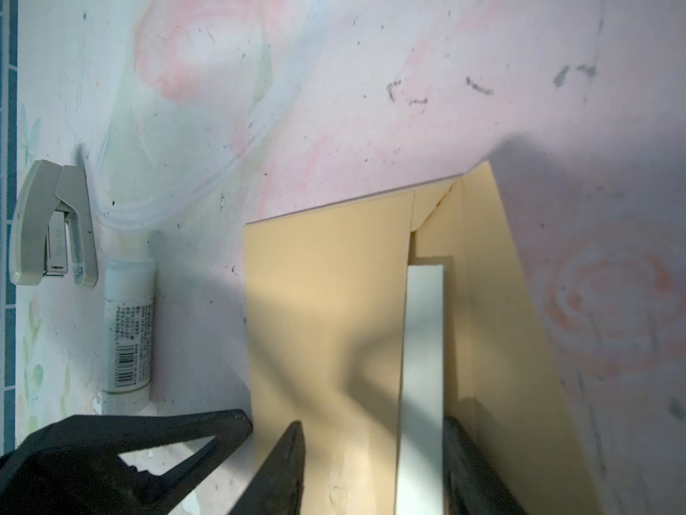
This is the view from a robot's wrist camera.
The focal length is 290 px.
* **sensor-to-envelope at column 328, row 312 distance:** 0.120 metres
* **distance to pixel column 42, row 59 minus distance to the letter at column 424, row 348:** 0.283 metres
* **estimated depth of pixel column 431, row 437:** 0.089 metres
* **pixel column 633, row 69 range from camera:** 0.068 metres
* **line length pixel column 359, row 446 to pixel column 633, row 69:** 0.136 metres
* **true distance the envelope at column 328, row 312 to the letter at column 424, row 348:** 0.043 metres
* **pixel column 338, row 271 observed depth:** 0.117 metres
